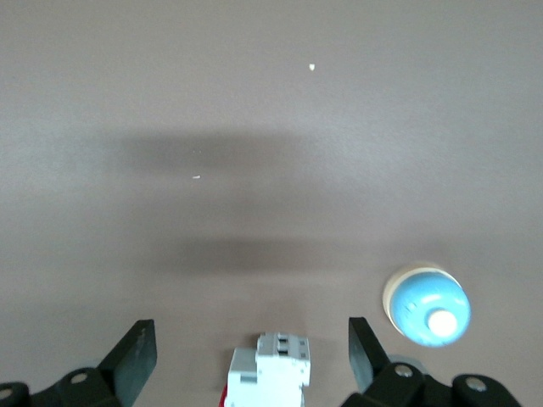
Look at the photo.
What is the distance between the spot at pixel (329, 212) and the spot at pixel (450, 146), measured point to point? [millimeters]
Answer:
111 mm
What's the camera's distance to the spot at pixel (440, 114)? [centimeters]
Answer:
26 cm
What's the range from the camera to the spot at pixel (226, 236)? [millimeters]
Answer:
282 mm
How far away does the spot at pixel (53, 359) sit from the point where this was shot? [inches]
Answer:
12 in
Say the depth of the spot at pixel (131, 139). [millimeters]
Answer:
273 mm
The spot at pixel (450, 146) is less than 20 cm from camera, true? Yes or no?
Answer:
No
